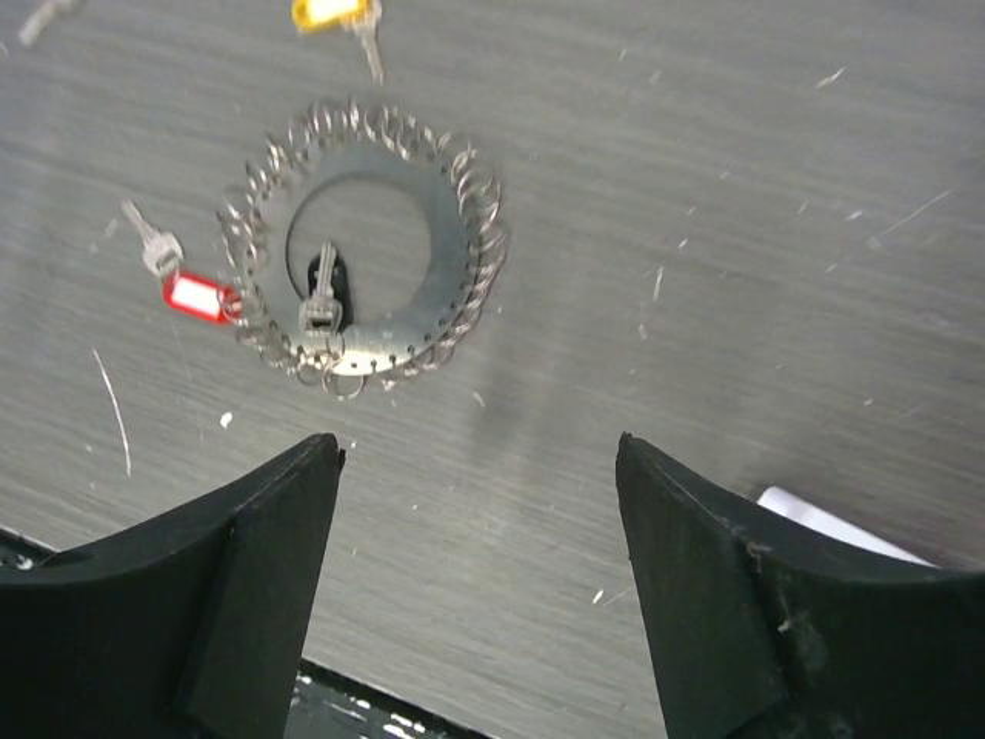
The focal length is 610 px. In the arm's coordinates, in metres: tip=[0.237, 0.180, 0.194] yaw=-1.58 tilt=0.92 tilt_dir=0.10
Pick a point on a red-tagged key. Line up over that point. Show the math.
Red-tagged key: at (196, 296)
Going straight down, the gripper lands at: (528, 423)
Error right in the picture ~ -0.195 m
Error up in the picture ~ 0.073 m
Picture right, in the arm's axes = (cos(yaw), sin(yaw)) = (cos(-1.58), sin(-1.58)) = (-0.009, -1.000)
Picture up, in the arm's axes = (-sin(yaw), cos(yaw)) = (1.000, -0.009)
Move = error right * picture right + error up * picture up = -0.195 * (-0.009, -1.000) + 0.073 * (1.000, -0.009) = (0.075, 0.194) m
New position = tip + move = (0.237, 0.180) + (0.075, 0.194) = (0.312, 0.374) m
Length of the move = sqrt(0.075**2 + 0.194**2) = 0.208 m
Lined up before the move (within 0.02 m)? 0.208 >= 0.02, so no
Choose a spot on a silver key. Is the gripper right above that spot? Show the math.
Silver key: at (319, 314)
Going straight down, the gripper lands at: (528, 423)
Error right in the picture ~ -0.118 m
Error up in the picture ~ 0.061 m
Picture right, in the arm's axes = (cos(yaw), sin(yaw)) = (cos(-1.58), sin(-1.58)) = (-0.009, -1.000)
Picture up, in the arm's axes = (-sin(yaw), cos(yaw)) = (1.000, -0.009)
Move = error right * picture right + error up * picture up = -0.118 * (-0.009, -1.000) + 0.061 * (1.000, -0.009) = (0.062, 0.117) m
New position = tip + move = (0.237, 0.180) + (0.062, 0.117) = (0.299, 0.297) m
Length of the move = sqrt(0.062**2 + 0.117**2) = 0.132 m
Lined up (within 0.02 m)? 0.132 >= 0.02, so no
